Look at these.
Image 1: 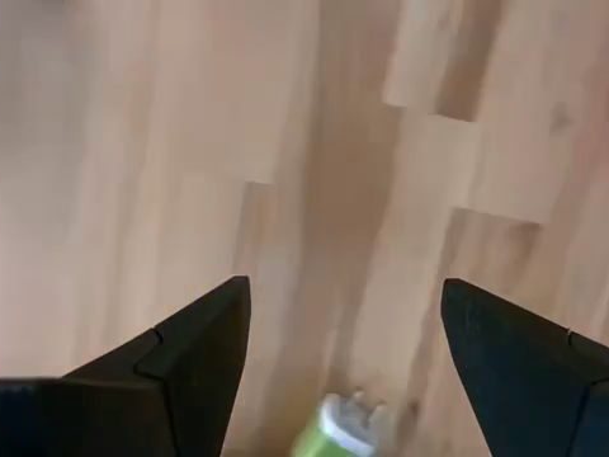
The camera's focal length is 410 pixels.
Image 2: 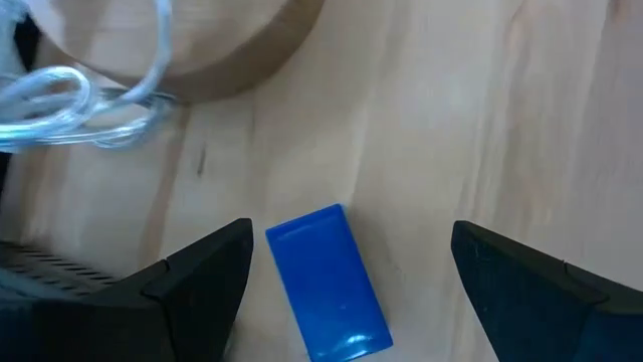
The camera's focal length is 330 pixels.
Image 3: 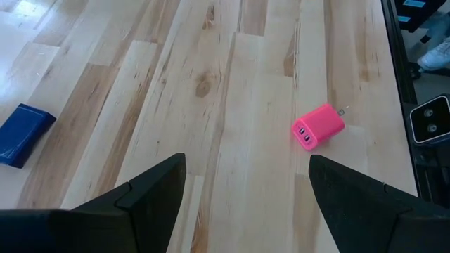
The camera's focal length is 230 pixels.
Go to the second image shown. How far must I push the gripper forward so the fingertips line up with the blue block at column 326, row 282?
0.013 m
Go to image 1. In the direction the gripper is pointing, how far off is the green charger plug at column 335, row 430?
0.051 m
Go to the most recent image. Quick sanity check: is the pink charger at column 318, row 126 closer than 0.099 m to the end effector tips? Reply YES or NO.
NO
